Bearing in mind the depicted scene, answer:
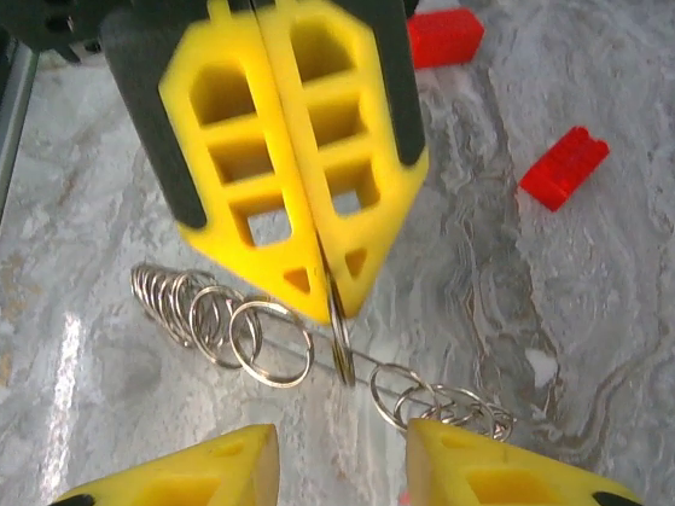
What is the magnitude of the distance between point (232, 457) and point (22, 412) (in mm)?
191

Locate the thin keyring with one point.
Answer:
(342, 343)

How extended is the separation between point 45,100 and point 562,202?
13.55 inches

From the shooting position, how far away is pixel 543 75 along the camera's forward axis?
397mm

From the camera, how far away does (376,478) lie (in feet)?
0.720

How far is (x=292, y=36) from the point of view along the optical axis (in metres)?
0.083

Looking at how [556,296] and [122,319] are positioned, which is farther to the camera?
[556,296]

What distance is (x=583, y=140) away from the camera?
329 mm

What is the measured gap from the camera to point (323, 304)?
0.097m

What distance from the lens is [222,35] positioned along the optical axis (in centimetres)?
8.1

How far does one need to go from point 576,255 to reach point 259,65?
11.07 inches

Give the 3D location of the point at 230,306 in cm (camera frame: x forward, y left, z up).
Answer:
(24.8, 5.6, -2.8)

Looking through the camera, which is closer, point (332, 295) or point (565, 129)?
point (332, 295)

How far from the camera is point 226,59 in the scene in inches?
3.21

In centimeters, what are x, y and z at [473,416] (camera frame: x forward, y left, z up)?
(24.2, -7.1, -8.5)

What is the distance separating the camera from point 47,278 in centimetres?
24.6

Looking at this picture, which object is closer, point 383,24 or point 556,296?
point 383,24

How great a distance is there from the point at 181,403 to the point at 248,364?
0.036 m
